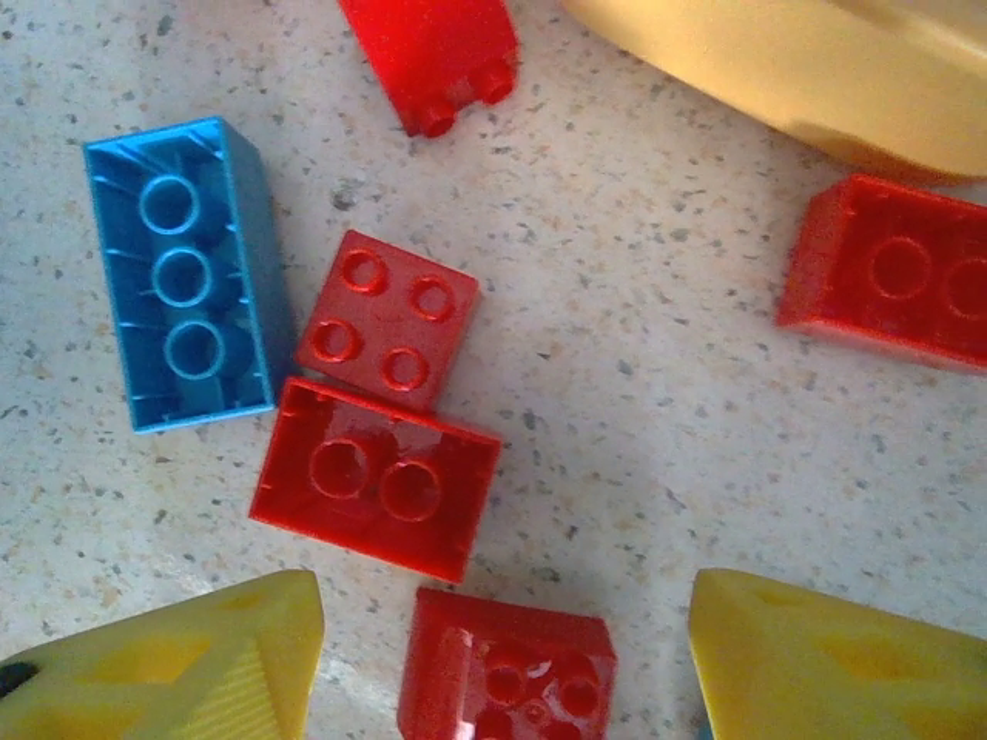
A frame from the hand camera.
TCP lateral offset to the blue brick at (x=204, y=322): 6.4 centimetres to the left
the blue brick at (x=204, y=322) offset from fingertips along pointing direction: 5.2 centimetres
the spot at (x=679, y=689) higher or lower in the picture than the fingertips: lower
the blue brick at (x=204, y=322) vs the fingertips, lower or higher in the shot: higher
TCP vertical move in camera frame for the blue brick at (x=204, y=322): up
